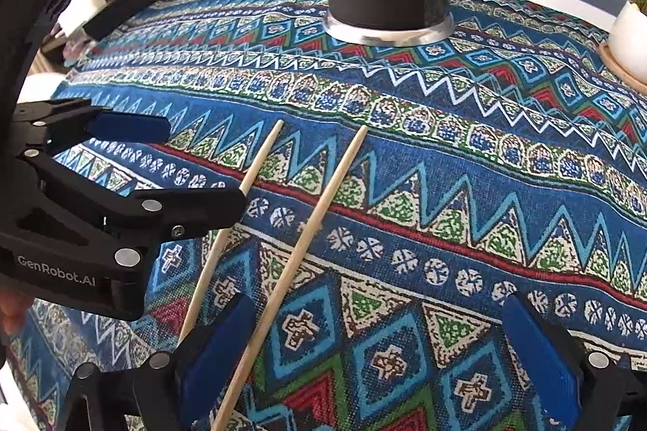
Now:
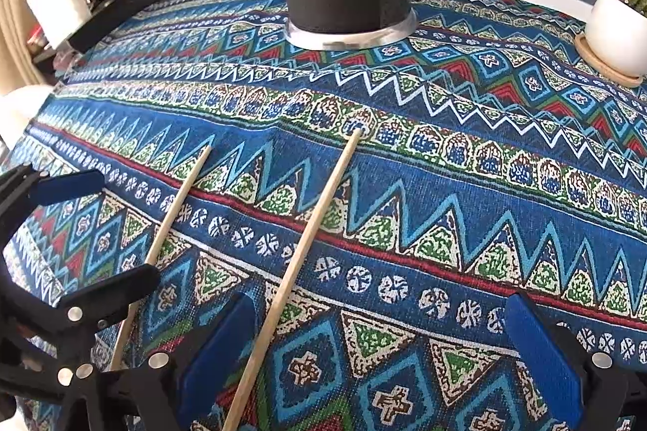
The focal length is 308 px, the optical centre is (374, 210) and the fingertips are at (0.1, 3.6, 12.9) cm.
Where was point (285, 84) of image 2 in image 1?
[336, 74]
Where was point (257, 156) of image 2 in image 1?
[320, 150]
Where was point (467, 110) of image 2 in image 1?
[514, 112]
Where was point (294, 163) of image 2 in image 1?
[357, 156]
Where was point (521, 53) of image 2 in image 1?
[555, 60]
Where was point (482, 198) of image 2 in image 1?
[538, 197]
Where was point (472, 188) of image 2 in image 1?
[528, 188]
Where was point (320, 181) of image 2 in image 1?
[388, 174]
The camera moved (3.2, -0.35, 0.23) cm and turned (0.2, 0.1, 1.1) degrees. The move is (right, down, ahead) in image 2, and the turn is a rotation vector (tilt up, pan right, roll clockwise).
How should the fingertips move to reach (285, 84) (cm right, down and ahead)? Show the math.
Match in image 1: (336, 74)
Lens distortion: too large to triangulate
Depth by eye ~ 18.8 cm
Right of the camera ~ -6.0 cm
Down from the camera ~ -8.4 cm
Offset = (right, down, depth) - fingertips = (-6.0, -8.4, 18.8) - (0.1, 3.6, 12.9) = (-6.1, -12.0, 5.9) cm
If I closed now, would that point be between the fingertips? no
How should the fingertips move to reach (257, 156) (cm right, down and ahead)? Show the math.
Match in image 1: (320, 150)
Lens distortion: too large to triangulate
Depth by eye ~ 15.6 cm
Right of the camera ~ -6.3 cm
Down from the camera ~ -2.9 cm
Offset = (right, down, depth) - fingertips = (-6.3, -2.9, 15.6) - (0.1, 3.6, 12.9) = (-6.4, -6.5, 2.7) cm
If I closed now, would that point be between the fingertips? no
